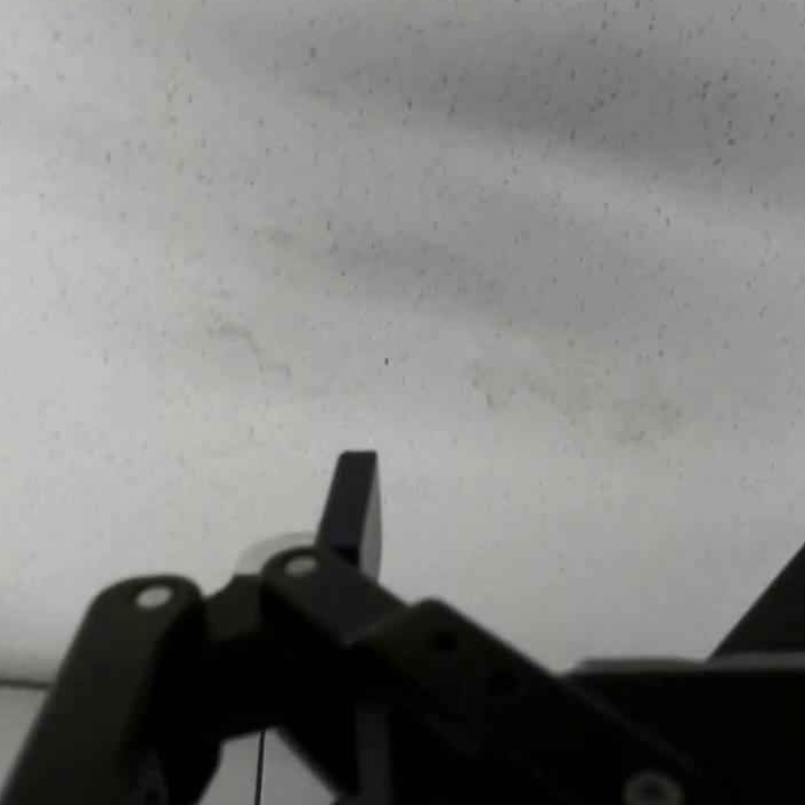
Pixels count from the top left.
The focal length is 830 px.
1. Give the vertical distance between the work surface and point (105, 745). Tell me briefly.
Its height is 12.5 in.
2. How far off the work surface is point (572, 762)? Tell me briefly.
Its height is 12.8 in.
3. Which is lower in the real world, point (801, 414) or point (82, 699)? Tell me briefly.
Point (801, 414) is lower.
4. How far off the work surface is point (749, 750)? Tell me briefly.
It's 12.7 in up.
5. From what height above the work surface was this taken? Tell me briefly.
The camera is at 14.2 in.
